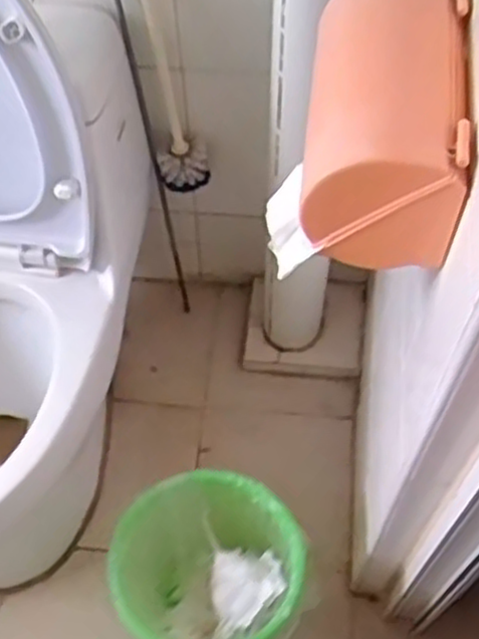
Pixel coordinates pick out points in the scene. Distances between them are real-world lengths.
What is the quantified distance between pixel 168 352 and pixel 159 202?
0.292m

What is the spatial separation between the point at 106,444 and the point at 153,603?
0.378m

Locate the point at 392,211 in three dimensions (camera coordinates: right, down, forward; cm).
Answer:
(13.0, -8.9, 67.1)

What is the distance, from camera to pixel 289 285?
55.84 inches

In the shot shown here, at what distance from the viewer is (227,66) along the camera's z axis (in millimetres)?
1213

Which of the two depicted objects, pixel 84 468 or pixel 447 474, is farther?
pixel 84 468

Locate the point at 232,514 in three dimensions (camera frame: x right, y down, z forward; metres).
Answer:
(-0.010, 0.292, 1.095)

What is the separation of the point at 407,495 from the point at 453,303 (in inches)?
10.40

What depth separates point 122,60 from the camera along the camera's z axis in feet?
3.818

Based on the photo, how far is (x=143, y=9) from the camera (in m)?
1.107

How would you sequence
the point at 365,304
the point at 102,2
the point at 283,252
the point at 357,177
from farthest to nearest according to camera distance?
the point at 365,304 → the point at 102,2 → the point at 283,252 → the point at 357,177

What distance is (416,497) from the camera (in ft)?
2.818

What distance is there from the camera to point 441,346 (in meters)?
0.721

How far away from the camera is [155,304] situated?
150.9 centimetres

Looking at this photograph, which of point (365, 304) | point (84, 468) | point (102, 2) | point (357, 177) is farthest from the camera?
point (365, 304)

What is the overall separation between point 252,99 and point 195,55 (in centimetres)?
11.0

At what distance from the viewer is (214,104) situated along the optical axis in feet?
4.220

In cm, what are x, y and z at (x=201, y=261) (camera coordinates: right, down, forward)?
(-7.7, -10.9, 153.6)

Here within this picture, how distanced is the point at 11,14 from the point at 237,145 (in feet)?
1.624

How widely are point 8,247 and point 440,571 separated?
2.477 ft

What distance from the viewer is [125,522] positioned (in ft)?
3.441

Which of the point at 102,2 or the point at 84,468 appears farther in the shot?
the point at 84,468
